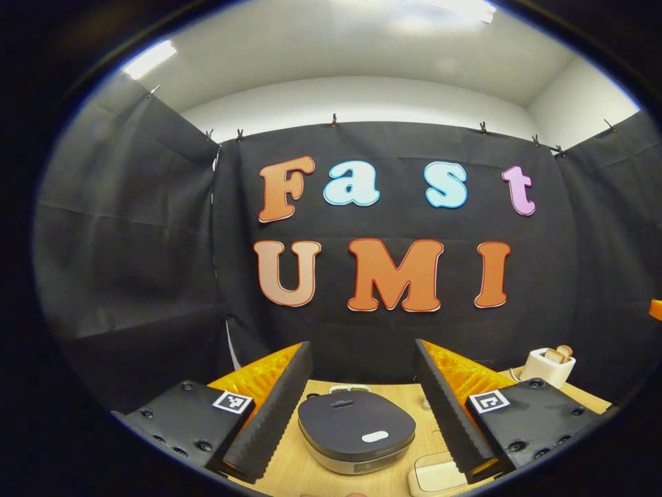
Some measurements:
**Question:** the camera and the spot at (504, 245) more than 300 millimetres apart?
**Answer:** yes

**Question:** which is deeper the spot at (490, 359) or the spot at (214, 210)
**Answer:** the spot at (214, 210)

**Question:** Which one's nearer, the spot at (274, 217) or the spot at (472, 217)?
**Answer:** the spot at (472, 217)

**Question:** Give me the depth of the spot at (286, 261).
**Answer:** 926 millimetres

